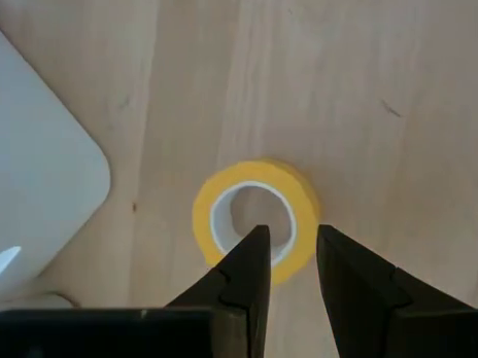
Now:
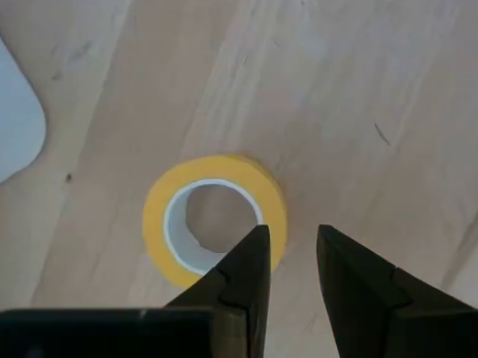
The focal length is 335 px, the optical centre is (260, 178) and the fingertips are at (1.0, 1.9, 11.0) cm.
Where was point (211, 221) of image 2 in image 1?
[252, 219]
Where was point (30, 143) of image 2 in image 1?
[99, 185]
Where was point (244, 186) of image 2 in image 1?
[273, 185]
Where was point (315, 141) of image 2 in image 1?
[330, 132]
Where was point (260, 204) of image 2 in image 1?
[286, 197]
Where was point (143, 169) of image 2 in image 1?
[190, 186]
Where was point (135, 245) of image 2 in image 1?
[194, 251]
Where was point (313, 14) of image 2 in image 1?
[302, 21]
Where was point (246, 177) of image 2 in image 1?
[273, 177]
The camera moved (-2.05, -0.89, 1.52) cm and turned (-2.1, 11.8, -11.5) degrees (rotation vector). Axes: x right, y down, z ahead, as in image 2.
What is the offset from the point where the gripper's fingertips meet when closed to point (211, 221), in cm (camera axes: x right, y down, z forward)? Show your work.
Same point in image 1: (252, 219)
Lens distortion: small
Corrected for the turn = (252, 219) rotated by (2.1, -11.8, 11.5) degrees = (175, 198)
Shift in x = 175 - 211 = -36 px
Pixels from centre = 175 - 260 = -85 px
Depth = (focal length * move right - pixels from centre * move ahead) / shift = (335 * (-2.05) - (-85) * 1.52) / (-36) = (-686.75 - (-129.2)) / (-36) = -557.55 / (-36) = 15.5 cm
Right of the camera = (x - centre x) * depth / focal length = (211 - 260) * 15.5 / 335 = -2.3 cm
Down from the camera = (y - centre y) * depth / focal length = (221 - 178) * 15.5 / 335 = 2.0 cm
Offset = (right, down, depth) - fingertips = (-2.3, 2.0, 15.5) - (1.0, 1.9, 11.0) = (-3.3, 0.1, 4.5) cm
Would closing now pinch that exact spot? no
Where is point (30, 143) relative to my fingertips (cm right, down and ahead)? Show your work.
Same point in image 1: (99, 185)
Lens distortion: small, but there's too little parallax to triangulate reliably
Estimated depth: about 16.5 cm
Right of the camera: about -11.5 cm
Down from the camera: about -1.8 cm
Offset = (right, down, depth) - fingertips = (-11.5, -1.8, 16.5) - (1.0, 1.9, 11.0) = (-12.5, -3.7, 5.5) cm
Would closing now pinch that exact spot? no
